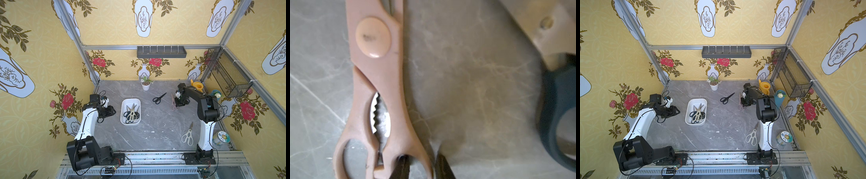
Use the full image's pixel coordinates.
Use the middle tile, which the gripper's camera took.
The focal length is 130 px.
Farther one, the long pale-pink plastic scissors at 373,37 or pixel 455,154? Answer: pixel 455,154
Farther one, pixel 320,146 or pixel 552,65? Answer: pixel 320,146
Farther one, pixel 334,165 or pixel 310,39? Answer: pixel 334,165
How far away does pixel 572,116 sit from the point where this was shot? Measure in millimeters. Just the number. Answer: 83
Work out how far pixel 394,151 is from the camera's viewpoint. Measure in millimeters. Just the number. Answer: 86
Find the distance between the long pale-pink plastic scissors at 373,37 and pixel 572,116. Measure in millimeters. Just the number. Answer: 114
